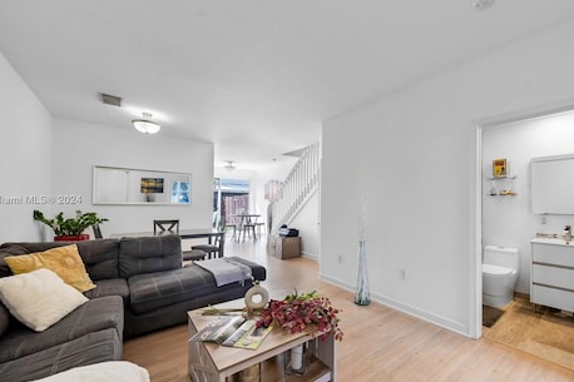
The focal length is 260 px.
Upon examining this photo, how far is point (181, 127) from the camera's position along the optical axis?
5154 millimetres

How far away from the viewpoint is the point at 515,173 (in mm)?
3087

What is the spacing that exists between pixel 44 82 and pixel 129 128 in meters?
1.86

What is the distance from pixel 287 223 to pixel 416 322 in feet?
15.1

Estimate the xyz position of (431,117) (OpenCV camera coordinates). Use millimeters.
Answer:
(1625, -801, 2621)

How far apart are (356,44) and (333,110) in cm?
157

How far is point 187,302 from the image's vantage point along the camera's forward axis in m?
2.85

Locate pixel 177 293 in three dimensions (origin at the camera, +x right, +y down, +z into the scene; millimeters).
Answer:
(-1056, 1063, 2772)

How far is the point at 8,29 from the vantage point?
256 centimetres

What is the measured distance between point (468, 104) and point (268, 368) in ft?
9.54

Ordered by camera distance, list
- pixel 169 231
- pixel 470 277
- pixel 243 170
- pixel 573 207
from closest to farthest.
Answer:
pixel 470 277 < pixel 573 207 < pixel 169 231 < pixel 243 170

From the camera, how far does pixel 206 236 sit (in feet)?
15.7

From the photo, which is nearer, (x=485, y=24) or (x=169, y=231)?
(x=485, y=24)

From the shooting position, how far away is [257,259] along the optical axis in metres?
5.89

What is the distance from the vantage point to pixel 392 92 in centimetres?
307

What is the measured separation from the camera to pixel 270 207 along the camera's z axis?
8370 mm

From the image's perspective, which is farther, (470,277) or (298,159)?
(298,159)

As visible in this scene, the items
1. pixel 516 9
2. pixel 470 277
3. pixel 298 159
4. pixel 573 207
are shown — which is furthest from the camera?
pixel 298 159

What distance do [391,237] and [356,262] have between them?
74 cm

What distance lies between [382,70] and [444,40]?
0.65 meters

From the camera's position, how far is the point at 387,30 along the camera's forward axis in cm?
204

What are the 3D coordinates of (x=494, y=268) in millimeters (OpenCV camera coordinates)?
(2651, 988, 2823)

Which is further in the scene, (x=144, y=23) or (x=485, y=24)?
(x=144, y=23)
